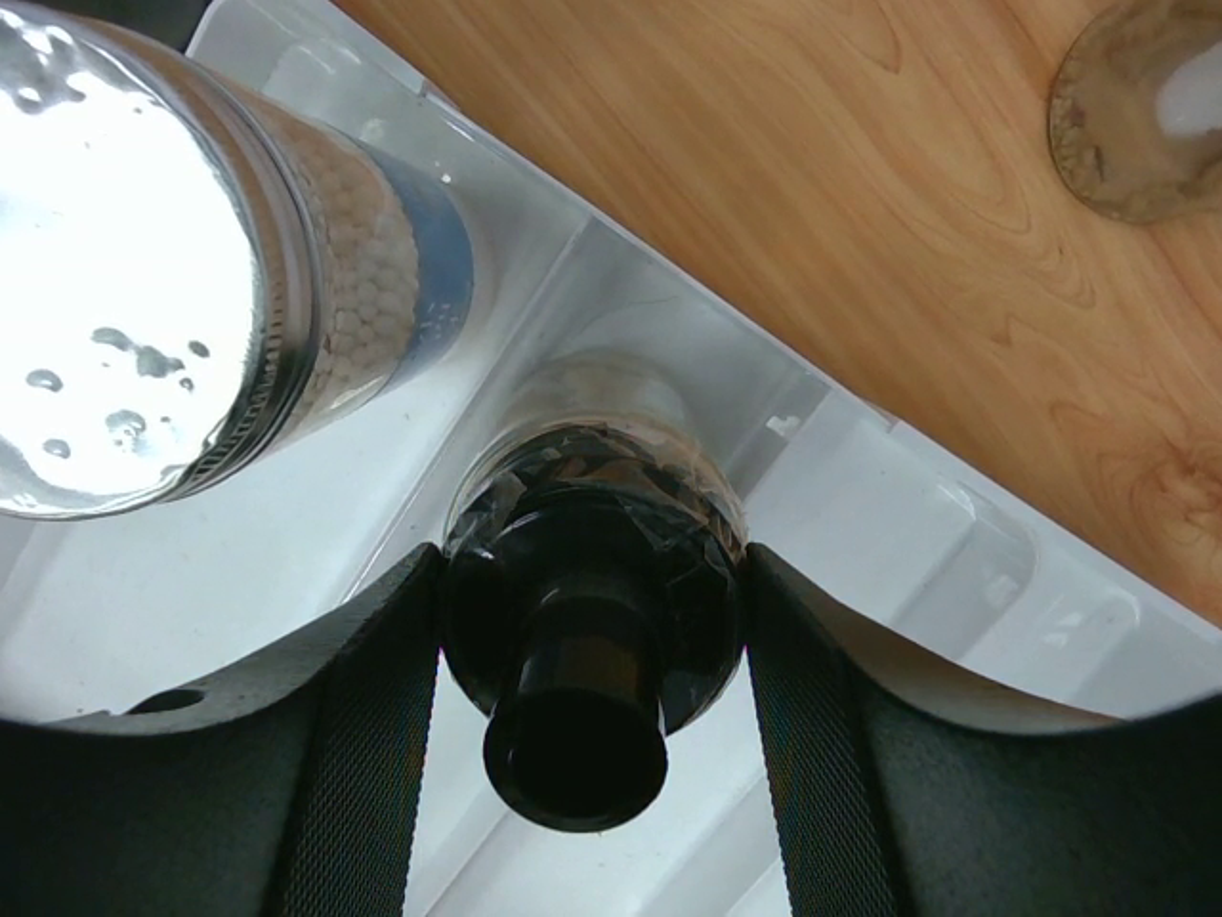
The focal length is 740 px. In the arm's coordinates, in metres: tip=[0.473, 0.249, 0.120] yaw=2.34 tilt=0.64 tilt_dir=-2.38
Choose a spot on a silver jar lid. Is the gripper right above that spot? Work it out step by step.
Silver jar lid: pixel (115, 249)
Where the gripper would land: (597, 556)
Error right in the image ~ -0.051 m
Error up in the image ~ 0.056 m
Image right, in the arm's axes = (cos(yaw), sin(yaw)) = (cos(2.34), sin(2.34)) = (-0.696, 0.718)
Image up, in the arm's axes = (-sin(yaw), cos(yaw)) = (-0.718, -0.696)
Move = error right * image right + error up * image up = -0.051 * (-0.696, 0.718) + 0.056 * (-0.718, -0.696) = (-0.005, -0.076) m
Goal = tip + move = (0.473, 0.249) + (-0.005, -0.076) = (0.468, 0.173) m
Distance to move = sqrt((-0.005)**2 + (-0.076)**2) = 0.076 m
Lined up (within 0.02 m)? 0.076 >= 0.02, so no
